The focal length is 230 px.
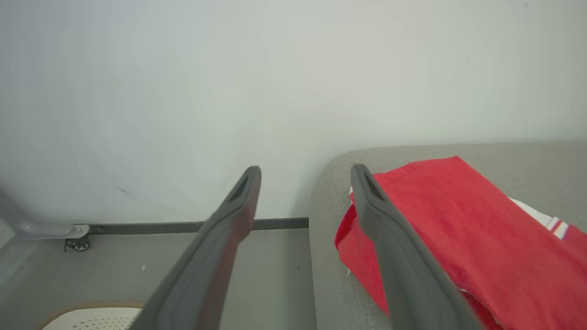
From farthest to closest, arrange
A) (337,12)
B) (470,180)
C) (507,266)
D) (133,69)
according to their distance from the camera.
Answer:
1. (133,69)
2. (337,12)
3. (470,180)
4. (507,266)

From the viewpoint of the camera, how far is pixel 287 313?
0.522 m

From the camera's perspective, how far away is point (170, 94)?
43.2cm

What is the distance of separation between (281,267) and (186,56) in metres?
0.538

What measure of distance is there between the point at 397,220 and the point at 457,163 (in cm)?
21.6

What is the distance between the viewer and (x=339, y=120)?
468mm

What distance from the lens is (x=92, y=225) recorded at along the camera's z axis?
0.660 metres

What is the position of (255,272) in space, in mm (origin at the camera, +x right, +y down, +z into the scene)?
(-100, 289, 602)

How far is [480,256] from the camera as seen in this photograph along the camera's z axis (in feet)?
0.537

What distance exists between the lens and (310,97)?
43.8 cm

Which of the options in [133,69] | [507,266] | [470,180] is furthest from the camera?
[133,69]

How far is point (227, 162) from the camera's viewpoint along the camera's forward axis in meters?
0.538

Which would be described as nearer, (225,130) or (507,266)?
(507,266)

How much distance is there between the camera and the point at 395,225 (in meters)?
0.073

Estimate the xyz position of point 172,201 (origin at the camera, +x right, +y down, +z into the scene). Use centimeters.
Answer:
(-33.1, 10.6, 61.9)

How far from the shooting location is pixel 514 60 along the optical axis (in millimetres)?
393

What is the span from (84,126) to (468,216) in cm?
66.9

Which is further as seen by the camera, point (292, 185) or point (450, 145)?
point (292, 185)

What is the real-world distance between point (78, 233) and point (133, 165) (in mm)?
305

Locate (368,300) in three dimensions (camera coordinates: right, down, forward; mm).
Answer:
(78, 142, 232)

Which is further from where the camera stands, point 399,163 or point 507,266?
point 399,163

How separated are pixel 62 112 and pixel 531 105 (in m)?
0.972

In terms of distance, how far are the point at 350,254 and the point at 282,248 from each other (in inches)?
17.60
